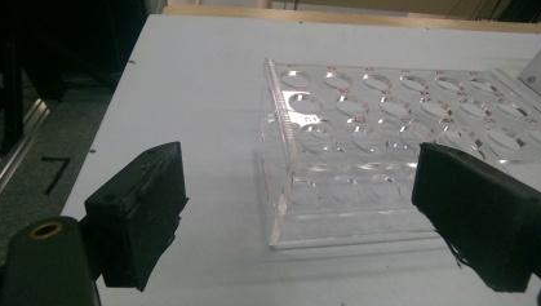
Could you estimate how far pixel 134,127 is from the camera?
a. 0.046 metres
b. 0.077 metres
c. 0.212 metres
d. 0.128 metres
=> c
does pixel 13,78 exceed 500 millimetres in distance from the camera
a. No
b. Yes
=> b
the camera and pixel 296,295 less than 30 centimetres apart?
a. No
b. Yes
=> b
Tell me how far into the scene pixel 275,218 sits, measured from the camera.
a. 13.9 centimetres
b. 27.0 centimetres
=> a
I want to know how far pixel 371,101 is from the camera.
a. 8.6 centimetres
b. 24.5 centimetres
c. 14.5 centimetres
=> c
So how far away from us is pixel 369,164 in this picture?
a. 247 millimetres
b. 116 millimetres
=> b
